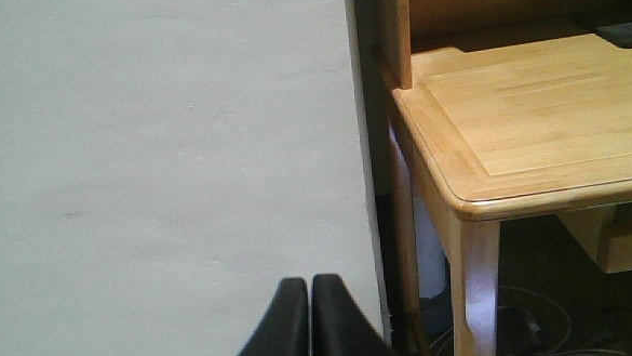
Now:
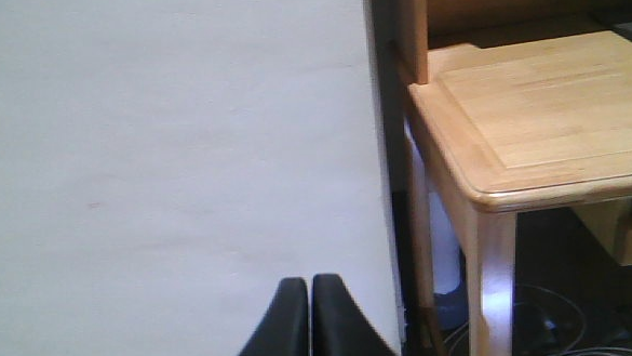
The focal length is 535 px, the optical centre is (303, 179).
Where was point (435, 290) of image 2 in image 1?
[421, 295]
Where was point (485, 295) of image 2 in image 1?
[469, 303]
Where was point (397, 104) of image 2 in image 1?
[381, 108]
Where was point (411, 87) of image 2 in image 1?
[394, 91]
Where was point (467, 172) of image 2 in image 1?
[450, 179]
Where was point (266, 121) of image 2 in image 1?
[247, 127]
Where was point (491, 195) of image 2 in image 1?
[473, 203]
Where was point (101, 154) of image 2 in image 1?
[77, 161]
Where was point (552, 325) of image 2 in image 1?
[537, 327]
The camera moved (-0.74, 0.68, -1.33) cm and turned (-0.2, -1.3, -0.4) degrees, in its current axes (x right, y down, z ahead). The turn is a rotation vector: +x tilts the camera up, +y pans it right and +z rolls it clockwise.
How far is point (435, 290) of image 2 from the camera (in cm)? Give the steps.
In image 1: (421, 295)
Lens distortion: small
Corrected for the turn = (421, 295) rotated by (0.2, 1.3, 0.4) degrees = (433, 295)
Parallax in y = 295 - 290 = 5 px, too small to triangulate
Depth by eye ~ 124.3 cm
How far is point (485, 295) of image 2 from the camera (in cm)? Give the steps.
In image 1: (469, 303)
Lens distortion: small
Corrected for the turn = (469, 303) rotated by (0.2, 1.3, 0.4) degrees = (481, 303)
Parallax in y = 303 - 295 = 8 px, too small to triangulate
Depth by eye ~ 59.2 cm
